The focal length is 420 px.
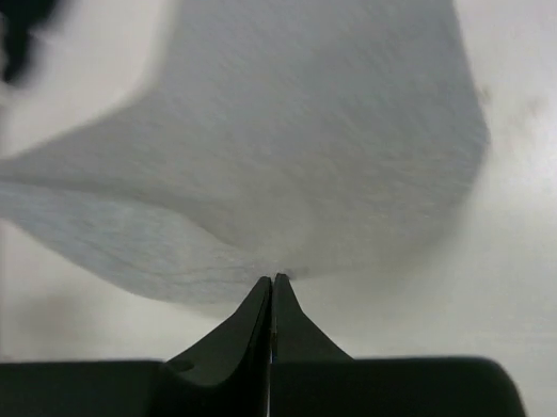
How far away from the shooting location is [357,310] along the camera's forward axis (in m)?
0.33

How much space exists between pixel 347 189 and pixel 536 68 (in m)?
0.15

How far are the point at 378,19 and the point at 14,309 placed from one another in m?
0.65

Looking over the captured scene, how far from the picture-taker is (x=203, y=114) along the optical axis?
1.477 feet

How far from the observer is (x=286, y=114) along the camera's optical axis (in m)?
0.39

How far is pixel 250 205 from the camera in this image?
402 mm

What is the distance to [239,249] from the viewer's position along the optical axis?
402 millimetres

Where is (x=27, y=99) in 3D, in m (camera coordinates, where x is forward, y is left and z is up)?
(0.676, 0.397, 0.172)

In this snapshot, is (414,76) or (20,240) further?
(20,240)

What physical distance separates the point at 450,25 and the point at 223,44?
0.23 metres

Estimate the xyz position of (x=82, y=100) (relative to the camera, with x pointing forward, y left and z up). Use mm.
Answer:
(584, 267, 147)

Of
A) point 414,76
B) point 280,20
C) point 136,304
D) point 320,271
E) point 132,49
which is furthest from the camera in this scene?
point 132,49

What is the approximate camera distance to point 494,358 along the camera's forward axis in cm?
27.3

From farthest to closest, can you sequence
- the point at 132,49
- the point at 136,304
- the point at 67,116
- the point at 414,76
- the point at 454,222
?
1. the point at 67,116
2. the point at 132,49
3. the point at 136,304
4. the point at 414,76
5. the point at 454,222

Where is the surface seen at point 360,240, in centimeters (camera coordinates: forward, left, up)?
(33.6, -6.6, -2.6)

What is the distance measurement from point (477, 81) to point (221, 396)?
1.037ft

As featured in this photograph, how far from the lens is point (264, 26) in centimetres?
41.6

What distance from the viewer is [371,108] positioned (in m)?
0.34

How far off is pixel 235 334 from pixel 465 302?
24.3 centimetres

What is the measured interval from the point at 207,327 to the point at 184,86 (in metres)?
0.26

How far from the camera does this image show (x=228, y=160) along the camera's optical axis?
0.42m

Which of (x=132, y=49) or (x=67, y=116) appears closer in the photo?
(x=132, y=49)

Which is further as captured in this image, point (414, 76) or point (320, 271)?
point (320, 271)
